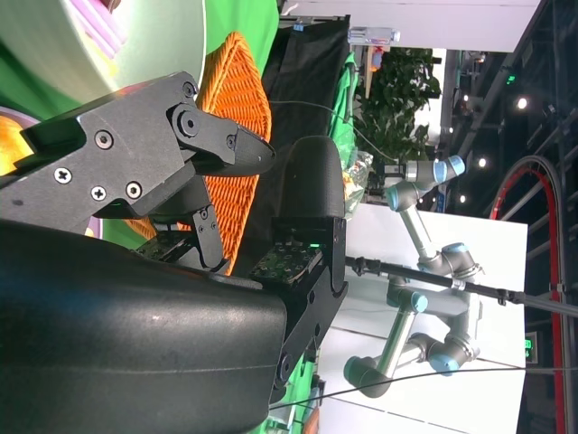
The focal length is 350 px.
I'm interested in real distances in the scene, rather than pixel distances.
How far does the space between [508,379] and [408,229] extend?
909 mm

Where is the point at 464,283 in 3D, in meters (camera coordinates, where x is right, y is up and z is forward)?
(0.419, -0.165, 0.858)

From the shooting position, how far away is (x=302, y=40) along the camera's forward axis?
3.884ft

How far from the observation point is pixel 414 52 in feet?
14.455

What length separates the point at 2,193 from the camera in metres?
0.072

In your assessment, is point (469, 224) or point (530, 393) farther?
point (530, 393)

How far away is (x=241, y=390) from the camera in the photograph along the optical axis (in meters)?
0.087

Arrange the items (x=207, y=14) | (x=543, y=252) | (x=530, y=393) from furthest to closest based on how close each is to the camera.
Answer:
(x=543, y=252) > (x=530, y=393) > (x=207, y=14)

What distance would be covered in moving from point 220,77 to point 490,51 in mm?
3006

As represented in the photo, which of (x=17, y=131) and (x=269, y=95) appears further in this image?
(x=269, y=95)

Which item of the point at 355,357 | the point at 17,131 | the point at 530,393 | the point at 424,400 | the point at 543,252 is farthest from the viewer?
the point at 543,252

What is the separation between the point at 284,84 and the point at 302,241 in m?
1.101

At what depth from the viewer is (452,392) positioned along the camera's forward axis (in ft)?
5.695

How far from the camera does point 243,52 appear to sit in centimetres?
44.2

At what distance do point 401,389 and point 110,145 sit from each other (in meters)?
2.000

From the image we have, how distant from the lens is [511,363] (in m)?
1.684

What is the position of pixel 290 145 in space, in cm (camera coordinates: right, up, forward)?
(-1.3, 22.0, 108.6)

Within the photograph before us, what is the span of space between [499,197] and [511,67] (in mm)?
1870

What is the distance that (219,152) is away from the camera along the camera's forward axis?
0.419 ft

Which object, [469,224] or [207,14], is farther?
[469,224]

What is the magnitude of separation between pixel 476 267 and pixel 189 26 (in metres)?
1.715

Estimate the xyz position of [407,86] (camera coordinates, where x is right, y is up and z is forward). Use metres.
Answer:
(1.441, 1.653, 4.432)

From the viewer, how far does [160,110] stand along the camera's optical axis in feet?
0.348
